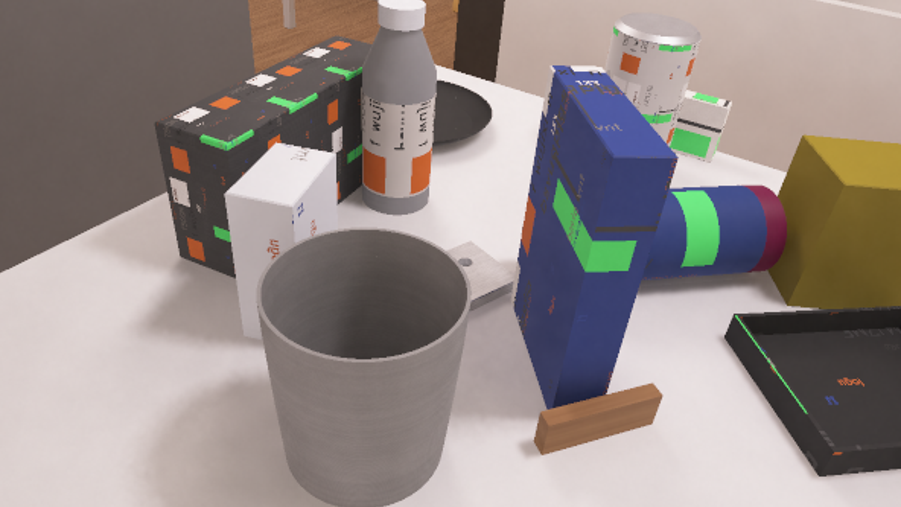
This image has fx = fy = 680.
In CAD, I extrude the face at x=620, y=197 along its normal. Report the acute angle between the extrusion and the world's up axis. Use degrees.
90 deg.
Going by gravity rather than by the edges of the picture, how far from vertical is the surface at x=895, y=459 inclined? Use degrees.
0 deg.
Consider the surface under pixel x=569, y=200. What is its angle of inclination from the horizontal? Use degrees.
90 deg.
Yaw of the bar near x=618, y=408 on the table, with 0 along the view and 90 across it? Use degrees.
66 deg.
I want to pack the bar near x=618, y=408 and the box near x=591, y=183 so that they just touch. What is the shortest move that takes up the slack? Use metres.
0.004 meters.
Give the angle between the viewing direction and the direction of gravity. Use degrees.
54 deg.
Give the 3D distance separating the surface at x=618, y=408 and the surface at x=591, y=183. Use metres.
0.119 meters.
